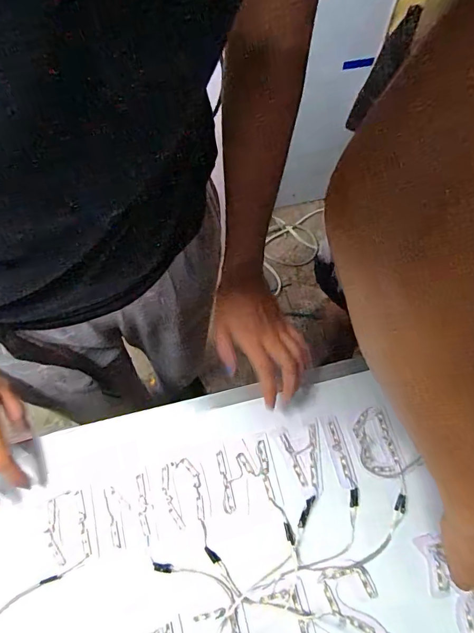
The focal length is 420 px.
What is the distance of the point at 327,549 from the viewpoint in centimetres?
44.9

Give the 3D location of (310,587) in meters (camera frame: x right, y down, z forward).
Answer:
(0.076, 0.282, 0.435)

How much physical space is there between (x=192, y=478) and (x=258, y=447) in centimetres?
8.2

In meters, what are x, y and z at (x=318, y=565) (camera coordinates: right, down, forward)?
(0.086, 0.264, 0.445)

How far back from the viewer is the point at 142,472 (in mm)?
466

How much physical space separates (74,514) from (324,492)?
274mm

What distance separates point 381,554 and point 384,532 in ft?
0.069

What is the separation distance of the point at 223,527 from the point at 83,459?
172 mm

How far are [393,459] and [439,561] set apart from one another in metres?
0.110

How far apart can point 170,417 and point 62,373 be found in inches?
5.65

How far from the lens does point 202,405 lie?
49.5cm

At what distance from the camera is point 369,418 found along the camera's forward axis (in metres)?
0.497

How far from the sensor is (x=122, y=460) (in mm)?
469

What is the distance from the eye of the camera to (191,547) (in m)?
0.443

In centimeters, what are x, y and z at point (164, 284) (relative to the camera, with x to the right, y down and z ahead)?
(-7.6, -3.4, 44.0)

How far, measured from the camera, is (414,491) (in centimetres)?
47.1

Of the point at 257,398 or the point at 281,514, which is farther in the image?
the point at 257,398

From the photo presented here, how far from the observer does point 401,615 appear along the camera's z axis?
43.1 centimetres

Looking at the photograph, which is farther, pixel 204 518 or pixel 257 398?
pixel 257 398

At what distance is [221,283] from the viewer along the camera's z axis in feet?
1.563
